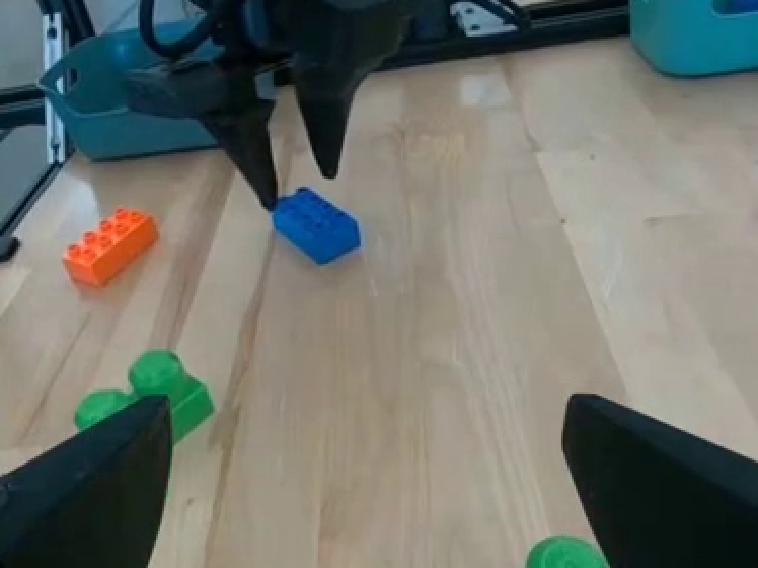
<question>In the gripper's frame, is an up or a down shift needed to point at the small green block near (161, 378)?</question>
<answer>down</answer>
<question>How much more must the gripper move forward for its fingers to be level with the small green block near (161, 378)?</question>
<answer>18.2 cm</answer>
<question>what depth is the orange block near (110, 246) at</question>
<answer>44.0 cm</answer>
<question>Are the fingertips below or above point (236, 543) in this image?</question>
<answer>above</answer>
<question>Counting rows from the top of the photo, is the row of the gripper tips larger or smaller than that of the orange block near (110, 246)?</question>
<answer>larger</answer>
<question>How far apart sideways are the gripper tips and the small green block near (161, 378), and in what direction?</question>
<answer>left 7.9 cm</answer>
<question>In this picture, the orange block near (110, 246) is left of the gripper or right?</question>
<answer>left</answer>
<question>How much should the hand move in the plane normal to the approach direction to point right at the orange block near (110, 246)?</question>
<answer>left 14.2 cm, down 5.9 cm</answer>
